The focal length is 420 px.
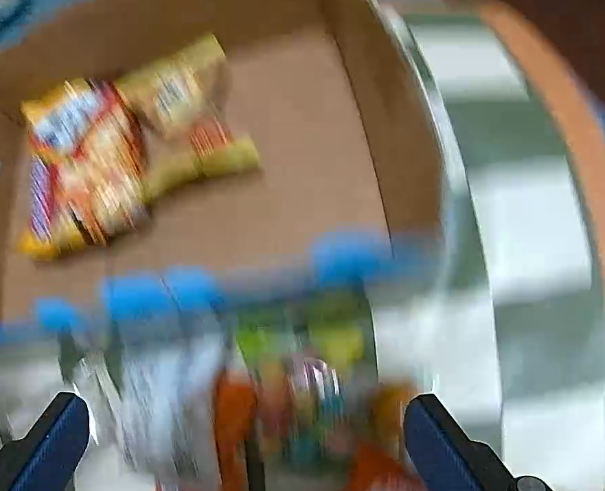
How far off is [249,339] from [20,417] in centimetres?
21.1

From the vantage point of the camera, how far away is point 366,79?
0.849 feet

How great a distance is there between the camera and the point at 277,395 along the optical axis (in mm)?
247

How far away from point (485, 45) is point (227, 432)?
0.361 meters

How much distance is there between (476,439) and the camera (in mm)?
226

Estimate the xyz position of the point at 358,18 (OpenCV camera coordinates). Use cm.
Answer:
(3.8, -13.9, 23.1)

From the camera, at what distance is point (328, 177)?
27.9cm

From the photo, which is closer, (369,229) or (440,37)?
(369,229)

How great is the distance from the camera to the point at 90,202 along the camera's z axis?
0.892ft

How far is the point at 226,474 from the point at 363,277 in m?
0.171

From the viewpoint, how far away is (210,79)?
0.280m

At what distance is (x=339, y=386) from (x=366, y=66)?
19.9 centimetres

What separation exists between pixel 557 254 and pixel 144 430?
300 millimetres

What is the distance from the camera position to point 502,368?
233mm

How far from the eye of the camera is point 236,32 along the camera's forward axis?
1.041 ft

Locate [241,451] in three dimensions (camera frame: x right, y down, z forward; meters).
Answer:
(-0.036, 0.130, 0.242)

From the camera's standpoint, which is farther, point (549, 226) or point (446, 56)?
point (446, 56)

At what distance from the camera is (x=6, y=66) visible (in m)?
0.281

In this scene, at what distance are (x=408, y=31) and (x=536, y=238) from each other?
205 mm

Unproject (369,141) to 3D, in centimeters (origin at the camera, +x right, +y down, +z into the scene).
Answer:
(4.7, -7.1, 28.0)
